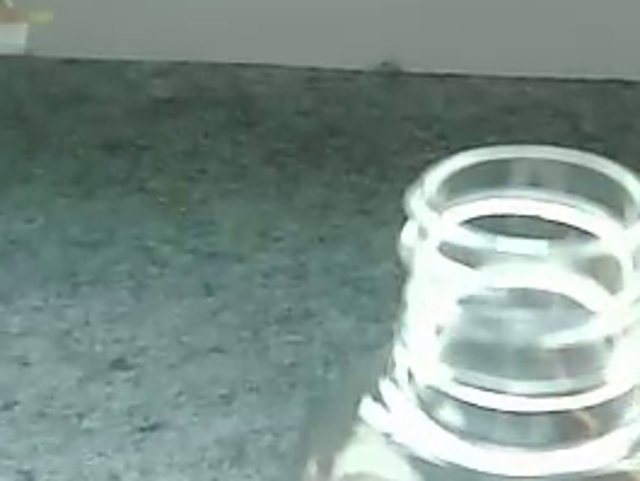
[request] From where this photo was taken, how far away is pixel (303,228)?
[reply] 367 millimeters
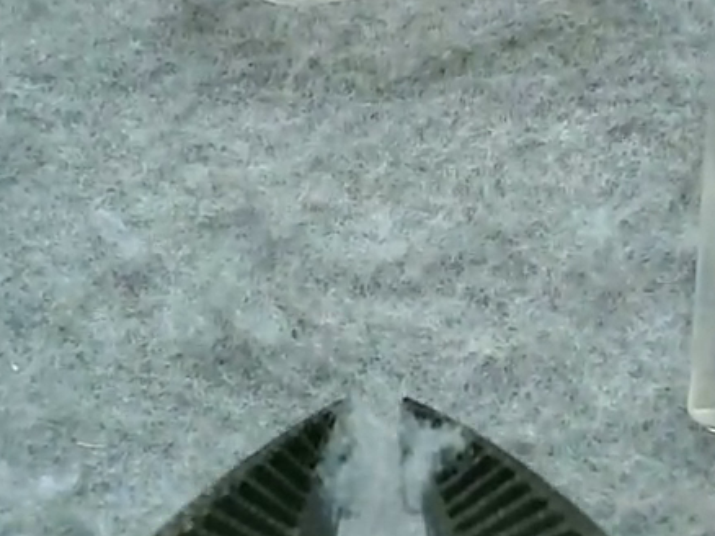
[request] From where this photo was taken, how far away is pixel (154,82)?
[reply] 192 millimeters
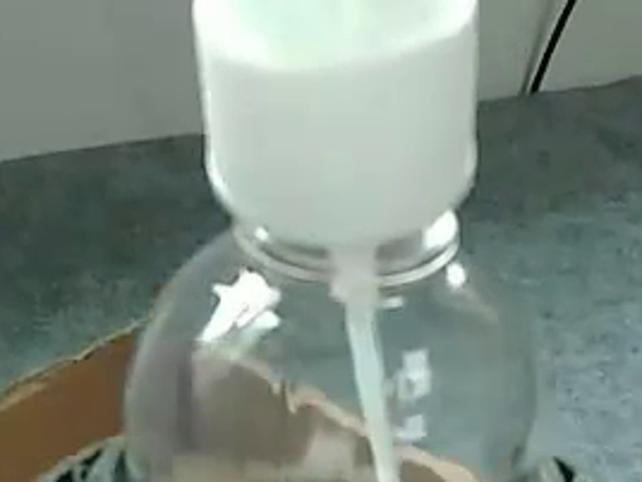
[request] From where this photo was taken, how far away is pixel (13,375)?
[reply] 322 millimeters
